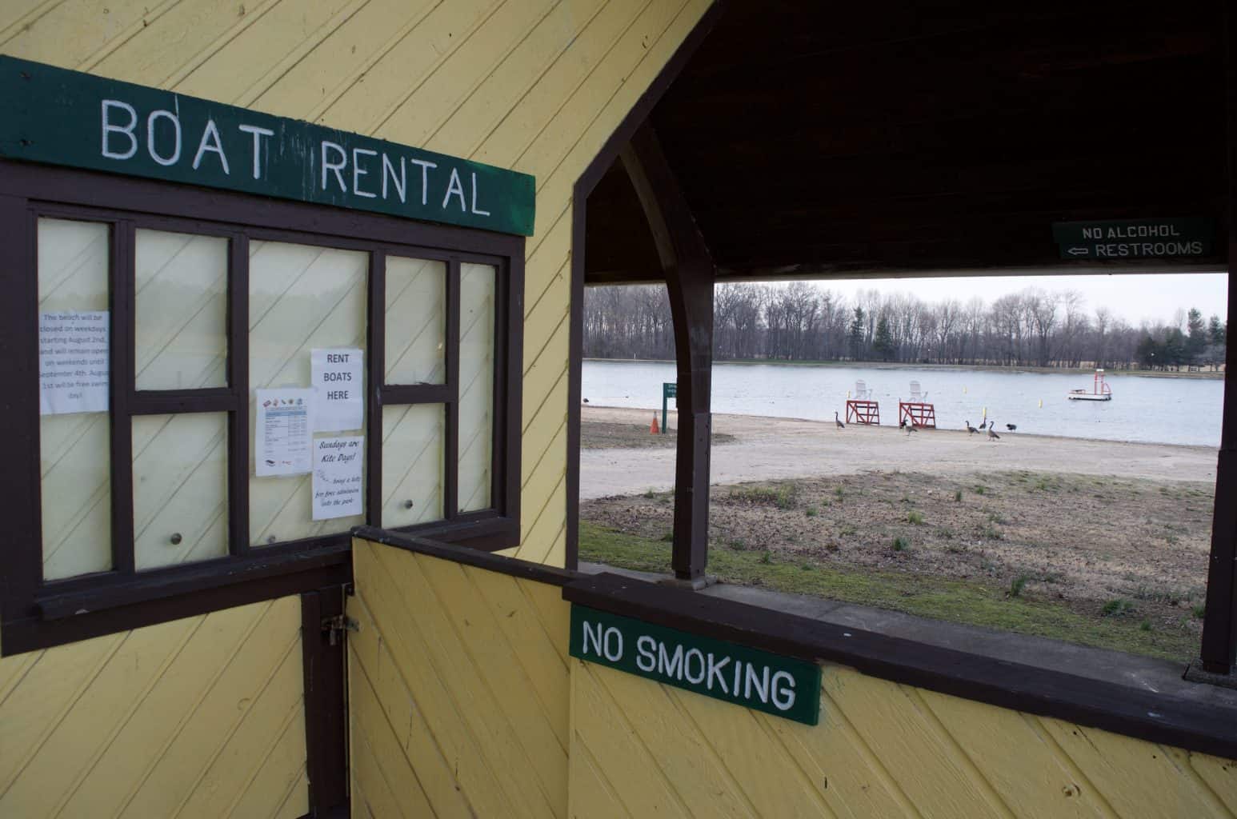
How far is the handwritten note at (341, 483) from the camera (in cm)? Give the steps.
Edges: (338, 436), (338, 518)
Actual size: about 31.2 cm
Size in pixels = 518 - 436 = 82 px
Focal length: about 900 px
Distance from the camera = focal length * actual size / size in pixels = 900 * 31.2 / 82 = 342.4 cm
